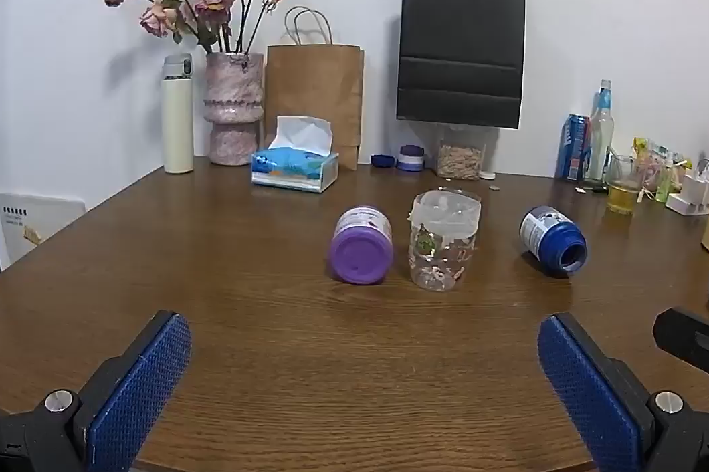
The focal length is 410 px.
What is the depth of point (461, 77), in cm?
77.4
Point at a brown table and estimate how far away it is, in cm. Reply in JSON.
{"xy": [299, 371], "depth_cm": 28.6}
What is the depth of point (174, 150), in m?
0.752
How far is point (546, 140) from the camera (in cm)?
94.3
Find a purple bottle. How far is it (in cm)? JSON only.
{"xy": [361, 245], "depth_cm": 40.4}
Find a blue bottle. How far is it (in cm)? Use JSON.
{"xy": [554, 239], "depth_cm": 44.2}
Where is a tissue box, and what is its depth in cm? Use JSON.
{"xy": [296, 164], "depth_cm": 69.7}
